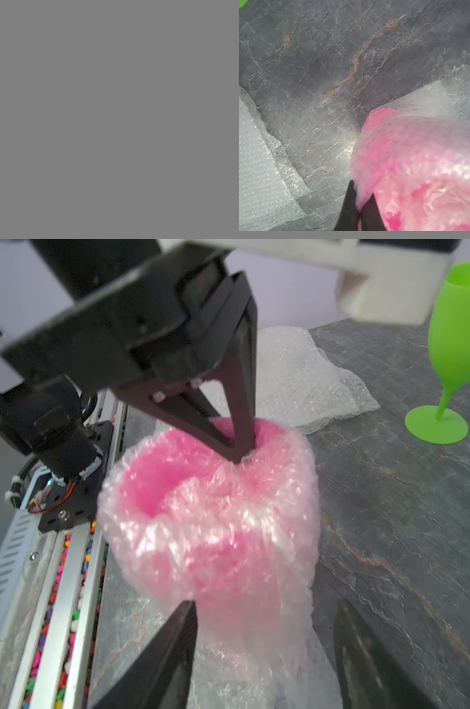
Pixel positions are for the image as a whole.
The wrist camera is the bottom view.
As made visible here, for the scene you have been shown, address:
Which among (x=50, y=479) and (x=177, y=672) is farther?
(x=50, y=479)

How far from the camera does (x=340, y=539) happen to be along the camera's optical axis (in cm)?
26.5

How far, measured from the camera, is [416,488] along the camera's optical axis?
28.0cm

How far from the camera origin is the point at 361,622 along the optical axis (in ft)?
0.259

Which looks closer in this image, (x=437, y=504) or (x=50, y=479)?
(x=437, y=504)

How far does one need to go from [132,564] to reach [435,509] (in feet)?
0.966

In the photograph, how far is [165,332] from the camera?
3.09 inches

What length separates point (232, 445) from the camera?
14.3 cm

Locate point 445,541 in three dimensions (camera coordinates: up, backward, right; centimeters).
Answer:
(-6.1, -23.7, 20.6)

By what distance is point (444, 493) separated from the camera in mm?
268

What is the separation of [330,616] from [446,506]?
0.167m

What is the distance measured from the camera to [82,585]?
0.311 m

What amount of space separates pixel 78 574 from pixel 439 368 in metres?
0.454

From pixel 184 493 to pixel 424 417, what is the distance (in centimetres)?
36.2

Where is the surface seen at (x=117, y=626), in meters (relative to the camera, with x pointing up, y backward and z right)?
(-0.135, -0.268, -0.110)

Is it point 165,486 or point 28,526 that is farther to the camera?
point 28,526

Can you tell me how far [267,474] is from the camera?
0.130m
